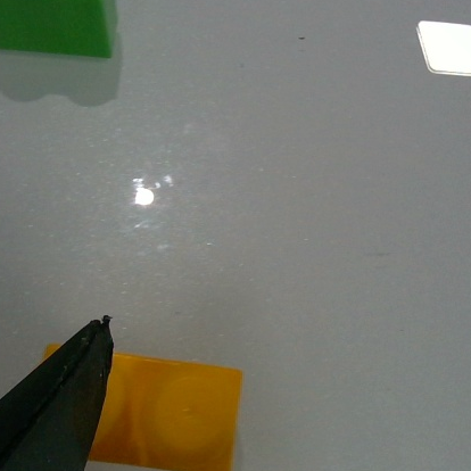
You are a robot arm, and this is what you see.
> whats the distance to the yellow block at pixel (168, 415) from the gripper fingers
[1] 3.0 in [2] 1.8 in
[2] 1.8 in
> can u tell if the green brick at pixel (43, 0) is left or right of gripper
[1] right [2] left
[2] left
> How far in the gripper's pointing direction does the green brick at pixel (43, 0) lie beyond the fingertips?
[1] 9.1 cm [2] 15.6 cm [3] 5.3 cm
[2] 15.6 cm
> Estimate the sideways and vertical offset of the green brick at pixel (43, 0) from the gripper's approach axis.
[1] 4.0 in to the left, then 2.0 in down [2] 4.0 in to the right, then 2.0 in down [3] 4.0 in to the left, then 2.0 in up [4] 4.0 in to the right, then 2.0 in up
[3] 4.0 in to the left, then 2.0 in up
